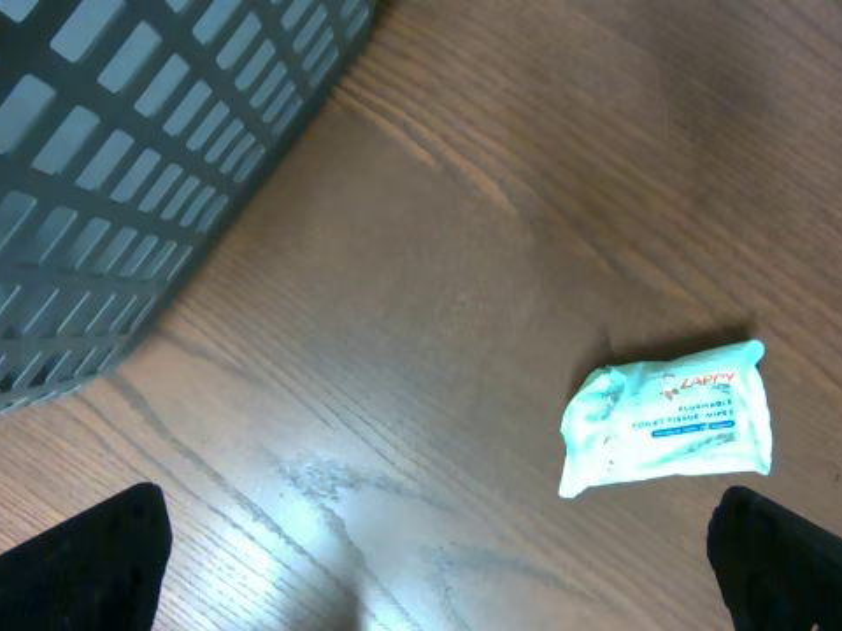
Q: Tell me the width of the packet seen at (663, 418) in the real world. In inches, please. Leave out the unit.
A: 2.6
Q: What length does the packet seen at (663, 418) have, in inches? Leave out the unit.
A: 4.7
